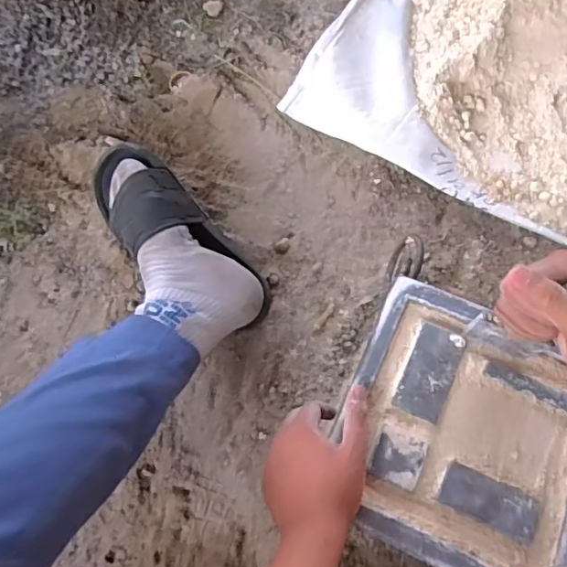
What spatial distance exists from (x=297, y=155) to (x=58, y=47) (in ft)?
1.45

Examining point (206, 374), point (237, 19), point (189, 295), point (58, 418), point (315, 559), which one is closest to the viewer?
point (315, 559)

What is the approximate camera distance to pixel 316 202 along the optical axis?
0.75m

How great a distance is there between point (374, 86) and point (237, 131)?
8.39 inches

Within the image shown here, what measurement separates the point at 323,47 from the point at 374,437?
53.8 centimetres

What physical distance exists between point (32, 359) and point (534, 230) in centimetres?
68.5

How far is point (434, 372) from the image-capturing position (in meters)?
0.54

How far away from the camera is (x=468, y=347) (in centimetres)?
54.8

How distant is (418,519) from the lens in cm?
50.9

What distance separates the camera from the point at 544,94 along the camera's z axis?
729 millimetres

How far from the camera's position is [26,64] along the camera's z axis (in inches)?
33.95

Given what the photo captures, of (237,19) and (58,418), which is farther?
(237,19)

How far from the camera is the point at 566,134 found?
709 millimetres

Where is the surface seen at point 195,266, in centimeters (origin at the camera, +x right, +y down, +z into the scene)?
(-10.1, -2.1, 63.1)

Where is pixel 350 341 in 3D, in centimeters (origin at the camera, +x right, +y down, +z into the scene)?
(8.7, 7.3, 68.7)

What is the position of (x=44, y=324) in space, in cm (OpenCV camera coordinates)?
(-31.4, 5.1, 74.7)

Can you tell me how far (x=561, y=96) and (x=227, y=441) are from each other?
652 millimetres

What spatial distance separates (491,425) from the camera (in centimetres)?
52.6

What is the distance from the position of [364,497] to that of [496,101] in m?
0.57

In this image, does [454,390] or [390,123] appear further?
[390,123]

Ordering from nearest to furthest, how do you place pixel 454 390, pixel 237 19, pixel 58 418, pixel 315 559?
pixel 315 559 < pixel 58 418 < pixel 454 390 < pixel 237 19

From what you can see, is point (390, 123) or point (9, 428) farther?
point (390, 123)

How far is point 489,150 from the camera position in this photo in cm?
72.4
